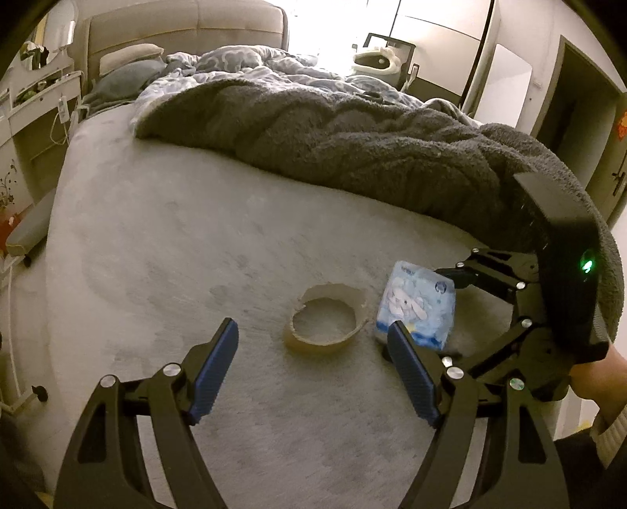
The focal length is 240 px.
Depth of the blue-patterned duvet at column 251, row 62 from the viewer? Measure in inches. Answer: 36.7 inches.
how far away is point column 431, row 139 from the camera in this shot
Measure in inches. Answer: 12.2 inches.
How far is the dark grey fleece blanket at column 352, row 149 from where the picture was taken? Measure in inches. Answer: 9.5 inches.
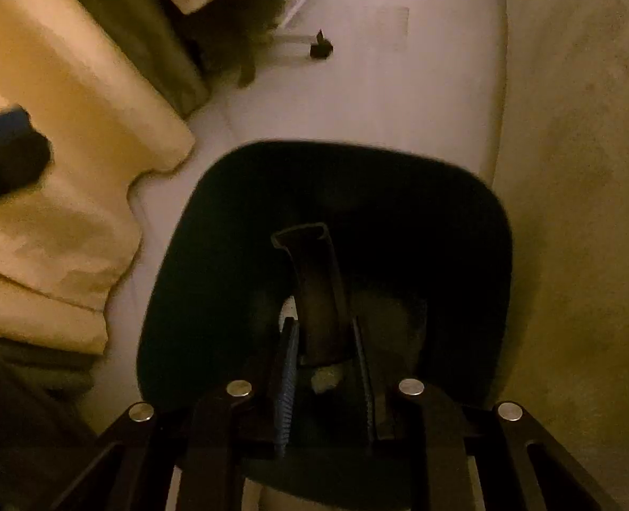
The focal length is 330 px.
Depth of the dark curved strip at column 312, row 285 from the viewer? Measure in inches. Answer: 4.9 inches.
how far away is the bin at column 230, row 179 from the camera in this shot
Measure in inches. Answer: 8.8 inches.
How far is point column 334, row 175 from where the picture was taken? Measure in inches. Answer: 8.5 inches.
